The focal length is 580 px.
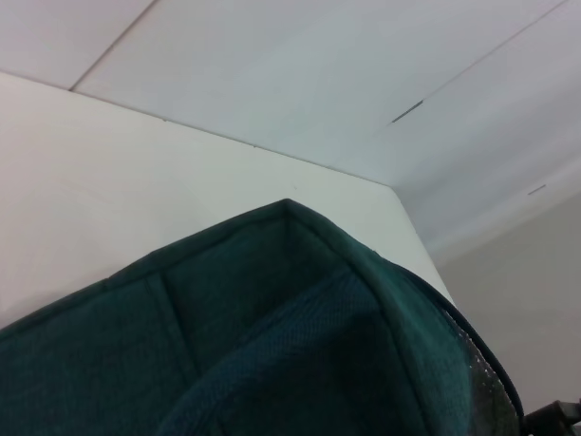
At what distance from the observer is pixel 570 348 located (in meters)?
1.614

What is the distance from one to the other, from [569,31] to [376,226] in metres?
0.326

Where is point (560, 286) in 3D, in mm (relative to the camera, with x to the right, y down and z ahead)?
(761, 193, 1649)

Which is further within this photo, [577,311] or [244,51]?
[577,311]

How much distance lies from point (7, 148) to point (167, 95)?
15.4 cm

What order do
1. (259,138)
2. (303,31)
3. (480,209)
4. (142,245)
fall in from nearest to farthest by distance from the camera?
(142,245) → (303,31) → (259,138) → (480,209)

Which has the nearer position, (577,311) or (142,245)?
(142,245)

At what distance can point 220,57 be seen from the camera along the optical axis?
1.531 feet

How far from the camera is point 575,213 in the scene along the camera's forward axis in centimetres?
164.4

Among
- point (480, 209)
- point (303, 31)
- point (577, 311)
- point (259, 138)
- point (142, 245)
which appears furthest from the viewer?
point (577, 311)

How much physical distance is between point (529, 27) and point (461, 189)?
500mm

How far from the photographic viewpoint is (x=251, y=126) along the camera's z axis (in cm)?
58.4

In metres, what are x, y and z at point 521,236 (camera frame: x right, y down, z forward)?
(0.673, 0.055, 1.699)

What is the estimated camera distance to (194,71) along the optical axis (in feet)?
1.542

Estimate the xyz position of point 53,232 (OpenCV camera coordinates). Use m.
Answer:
(-0.146, 0.009, 0.359)

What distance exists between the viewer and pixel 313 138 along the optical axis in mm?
661

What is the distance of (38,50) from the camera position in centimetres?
38.8

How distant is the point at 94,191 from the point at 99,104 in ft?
0.286

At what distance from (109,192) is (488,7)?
0.391 meters

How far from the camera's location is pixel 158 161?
1.570 ft

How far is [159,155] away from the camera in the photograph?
1.589 ft

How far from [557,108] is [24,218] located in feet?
2.657

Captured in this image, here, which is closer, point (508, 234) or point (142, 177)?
point (142, 177)
